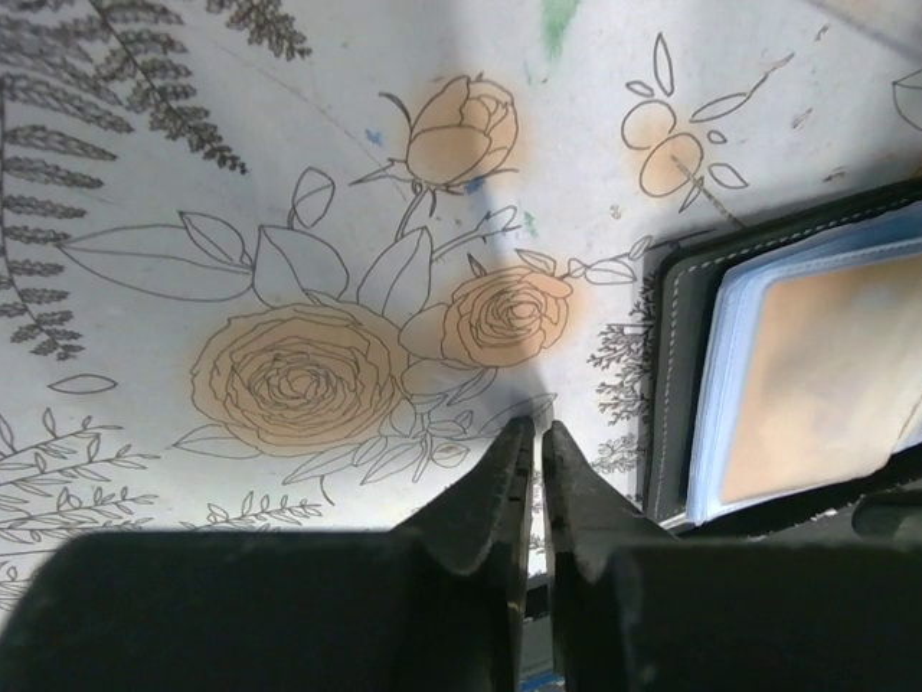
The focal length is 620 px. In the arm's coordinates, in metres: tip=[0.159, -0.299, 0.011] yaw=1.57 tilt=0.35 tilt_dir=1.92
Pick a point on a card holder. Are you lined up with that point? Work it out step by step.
Card holder: at (677, 330)
Spot straight below the gripper: (531, 424)
Offset right in the picture: about 0.032 m
Offset up in the picture: about 0.027 m
Picture right, in the arm's axes = (cos(yaw), sin(yaw)) = (cos(1.57), sin(1.57)) = (0.001, 1.000)
Picture up, in the arm's axes = (-sin(yaw), cos(yaw)) = (-1.000, 0.001)
Move = offset right * picture right + offset up * picture up = 0.032 * (0.001, 1.000) + 0.027 * (-1.000, 0.001) = (-0.027, 0.032) m
New position = tip + move = (0.159, -0.299) + (-0.027, 0.032) = (0.132, -0.267) m
Length of the move = sqrt((-0.027)^2 + 0.032^2) = 0.042 m
Lined up (within 0.02 m)? 0.042 >= 0.02, so no
